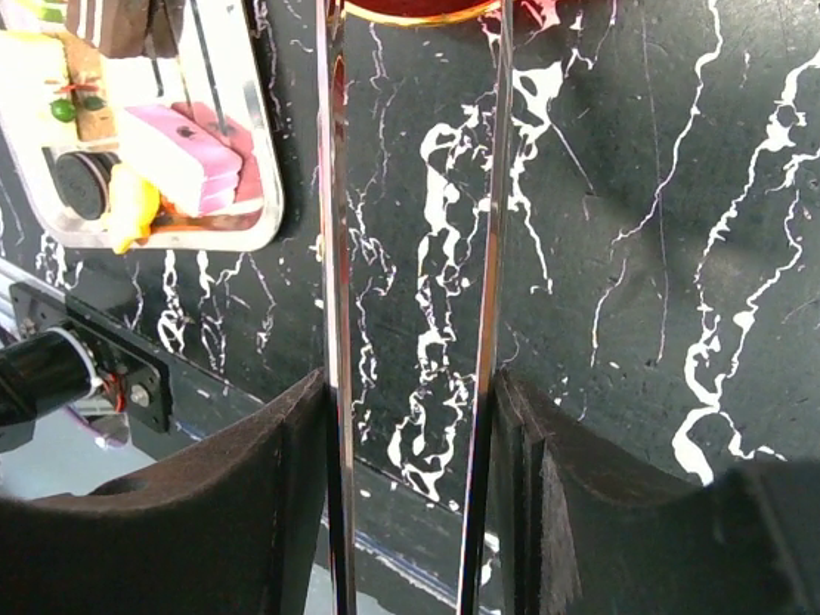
Teleop check — nudging the hand 93 millimeters forward, would it still be short of the pink block sweet at [195, 170]? Yes or no?
Answer: yes
How far is the pink block sweet at [195, 170] displaced sideways from the gripper fingers? Roughly is fine.
Answer: 121 millimeters left
